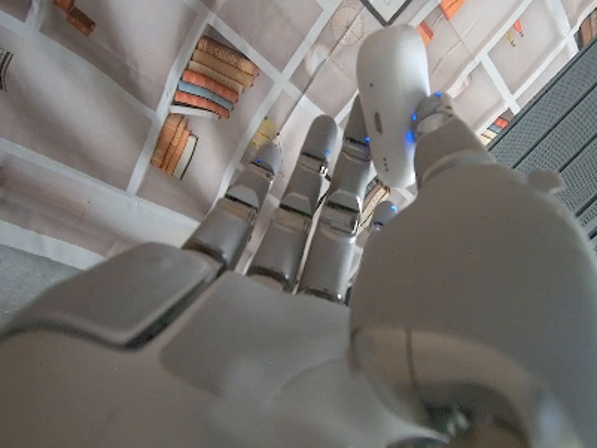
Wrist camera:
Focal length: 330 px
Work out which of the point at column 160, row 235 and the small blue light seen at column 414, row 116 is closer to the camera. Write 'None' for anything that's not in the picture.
small blue light seen at column 414, row 116
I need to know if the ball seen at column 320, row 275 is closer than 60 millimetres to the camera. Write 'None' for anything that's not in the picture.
None
